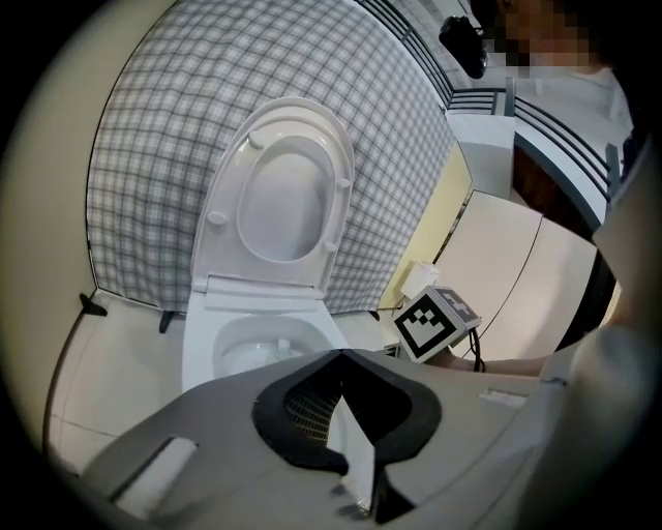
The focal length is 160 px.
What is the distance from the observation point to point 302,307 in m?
0.42

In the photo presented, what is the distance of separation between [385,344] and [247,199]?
124.0cm

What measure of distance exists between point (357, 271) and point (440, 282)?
4.083 feet

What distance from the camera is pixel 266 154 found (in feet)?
1.05

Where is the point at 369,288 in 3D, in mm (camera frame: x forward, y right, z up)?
(1190, 278, -171)

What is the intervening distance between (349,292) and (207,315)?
898 mm

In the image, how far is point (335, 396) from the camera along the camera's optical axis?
0.09m

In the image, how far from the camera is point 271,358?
1.327 ft

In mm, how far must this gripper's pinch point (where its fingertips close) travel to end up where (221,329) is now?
291

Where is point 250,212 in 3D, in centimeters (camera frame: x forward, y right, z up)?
(35.7, -20.9, 13.5)

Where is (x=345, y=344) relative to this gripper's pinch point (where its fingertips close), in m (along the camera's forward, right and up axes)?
(0.266, 0.023, -0.146)

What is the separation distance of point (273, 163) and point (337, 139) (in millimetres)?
179

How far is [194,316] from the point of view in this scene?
246mm

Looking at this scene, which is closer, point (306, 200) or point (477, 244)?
point (306, 200)

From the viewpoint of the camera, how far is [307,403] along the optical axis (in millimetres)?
68

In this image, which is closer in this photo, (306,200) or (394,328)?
(394,328)

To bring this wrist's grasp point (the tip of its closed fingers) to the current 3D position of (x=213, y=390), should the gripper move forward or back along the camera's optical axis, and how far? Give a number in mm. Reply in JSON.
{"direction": "back", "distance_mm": 61}

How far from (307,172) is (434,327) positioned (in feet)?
1.48

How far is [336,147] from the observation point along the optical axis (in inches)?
14.20

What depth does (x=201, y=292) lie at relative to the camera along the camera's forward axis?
0.971 ft

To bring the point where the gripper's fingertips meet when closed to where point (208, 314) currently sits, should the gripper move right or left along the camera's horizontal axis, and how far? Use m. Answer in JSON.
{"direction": "left", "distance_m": 0.271}

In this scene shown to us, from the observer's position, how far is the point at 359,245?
0.91 metres

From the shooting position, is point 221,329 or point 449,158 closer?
point 221,329

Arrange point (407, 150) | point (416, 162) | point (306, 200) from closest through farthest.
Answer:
point (306, 200)
point (407, 150)
point (416, 162)

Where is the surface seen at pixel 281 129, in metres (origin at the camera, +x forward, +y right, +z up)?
(0.276, -0.116, 0.306)

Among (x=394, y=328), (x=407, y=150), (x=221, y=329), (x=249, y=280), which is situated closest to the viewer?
(x=394, y=328)

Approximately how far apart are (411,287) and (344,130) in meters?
1.19
